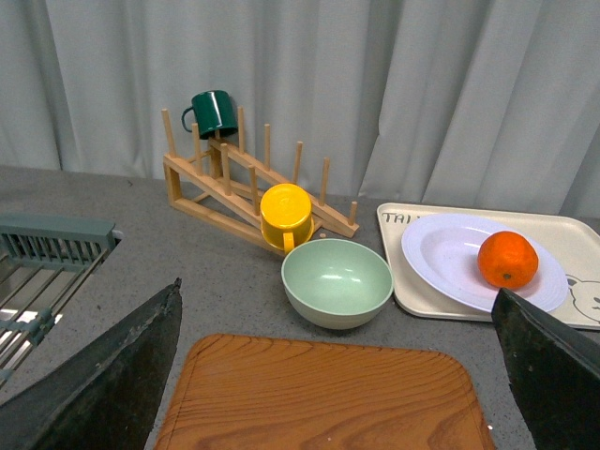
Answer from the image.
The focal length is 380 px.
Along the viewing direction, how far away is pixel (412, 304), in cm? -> 50.1 cm
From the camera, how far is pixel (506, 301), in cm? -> 9.3 cm
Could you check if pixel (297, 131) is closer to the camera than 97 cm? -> yes
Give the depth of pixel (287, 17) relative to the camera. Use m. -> 0.579 m
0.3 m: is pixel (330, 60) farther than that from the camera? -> yes
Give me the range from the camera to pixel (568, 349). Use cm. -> 7.4 cm
